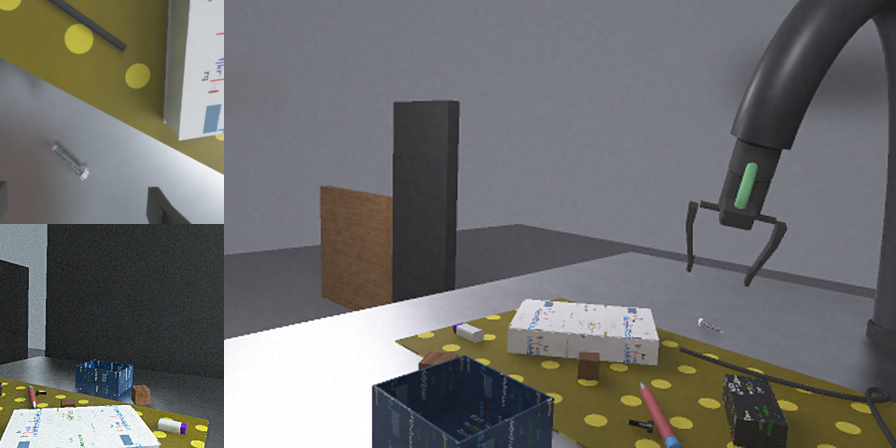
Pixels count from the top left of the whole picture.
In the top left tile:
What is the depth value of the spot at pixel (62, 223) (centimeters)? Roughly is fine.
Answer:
26 centimeters.
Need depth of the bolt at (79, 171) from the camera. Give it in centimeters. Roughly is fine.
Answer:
22 centimeters.
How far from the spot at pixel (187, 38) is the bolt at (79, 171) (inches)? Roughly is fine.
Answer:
6 inches.
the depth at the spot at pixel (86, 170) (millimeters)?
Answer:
220 millimeters.
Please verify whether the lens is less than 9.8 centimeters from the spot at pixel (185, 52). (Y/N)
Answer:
N.
